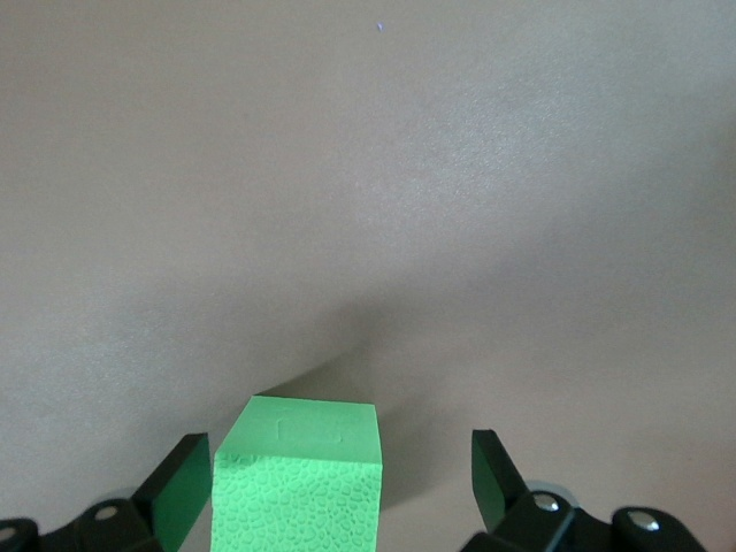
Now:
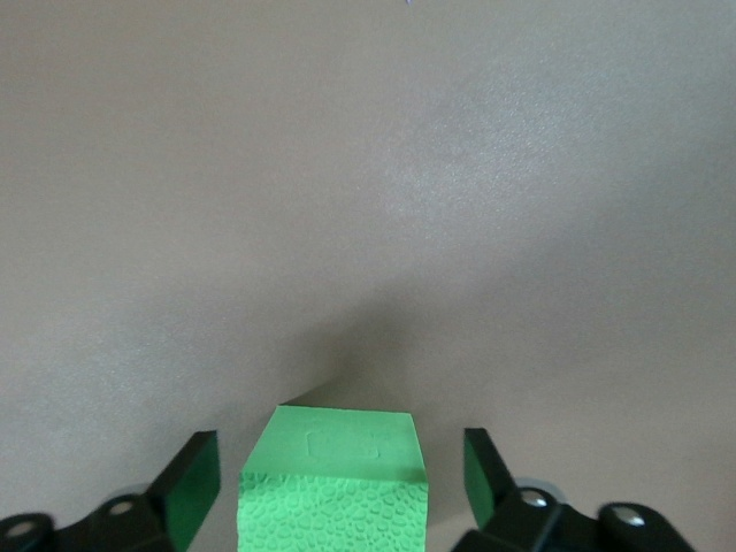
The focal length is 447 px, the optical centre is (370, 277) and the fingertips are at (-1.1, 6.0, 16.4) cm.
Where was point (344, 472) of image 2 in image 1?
[309, 454]
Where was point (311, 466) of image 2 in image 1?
[279, 448]
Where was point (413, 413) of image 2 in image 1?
[376, 404]
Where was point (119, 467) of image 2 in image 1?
[102, 451]
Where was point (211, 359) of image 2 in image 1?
[190, 352]
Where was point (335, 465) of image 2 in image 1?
[301, 448]
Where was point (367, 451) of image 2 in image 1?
[331, 436]
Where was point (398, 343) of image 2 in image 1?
[364, 340]
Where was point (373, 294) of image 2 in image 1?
[342, 295]
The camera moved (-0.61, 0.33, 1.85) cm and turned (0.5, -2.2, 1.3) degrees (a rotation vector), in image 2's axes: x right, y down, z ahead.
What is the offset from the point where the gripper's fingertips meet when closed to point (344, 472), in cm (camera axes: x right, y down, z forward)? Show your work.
In image 1: (309, 454)
Lens distortion: small
Corrected for the turn = (309, 454) rotated by (-0.5, 2.2, -1.3) degrees = (330, 459)
Shift in x = 330 − 344 = -14 px
Pixels from centre = 330 − 370 = -40 px
Depth = (focal length × move right − pixels from centre × move ahead) ÷ shift = (447 × (-0.61) − (-40) × 1.85) ÷ (-14) = (-272.67 − (-74)) ÷ (-14) = -198.67 ÷ (-14) = 14.2 cm
Right of the camera = (x − centre x) × depth ÷ focal length = (344 − 370) × 14.2 ÷ 447 = -0.8 cm
Down from the camera = (y − centre y) × depth ÷ focal length = (472 − 277) × 14.2 ÷ 447 = 6.2 cm
Offset = (right, down, depth) − fingertips = (-0.8, 6.2, 14.2) − (-1.1, 6.0, 16.4) = (0.3, 0.2, -2.2) cm
Between the fingers? yes
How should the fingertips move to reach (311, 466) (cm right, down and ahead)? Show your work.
In image 1: (279, 448)
Lens distortion: small
Corrected for the turn = (279, 448) rotated by (-0.5, 2.2, -1.3) degrees = (300, 453)
Shift in y = 453 − 466 = -13 px
Pixels from centre = 453 − 277 = 176 px
Depth = (focal length × move down − pixels from centre × move ahead) ÷ shift = (447 × 0.33 − 176 × 1.85) ÷ (-13) = (147.51 − 325.6) ÷ (-13) = -178.09 ÷ (-13) = 13.7 cm
Right of the camera = (x − centre x) × depth ÷ focal length = (311 − 370) × 13.7 ÷ 447 = -1.8 cm
Down from the camera = (y − centre y) × depth ÷ focal length = (466 − 277) × 13.7 ÷ 447 = 5.8 cm
Offset = (right, down, depth) − fingertips = (-1.8, 5.8, 13.7) − (-1.1, 6.0, 16.4) = (-0.7, -0.2, -2.7) cm
Between the fingers? maybe
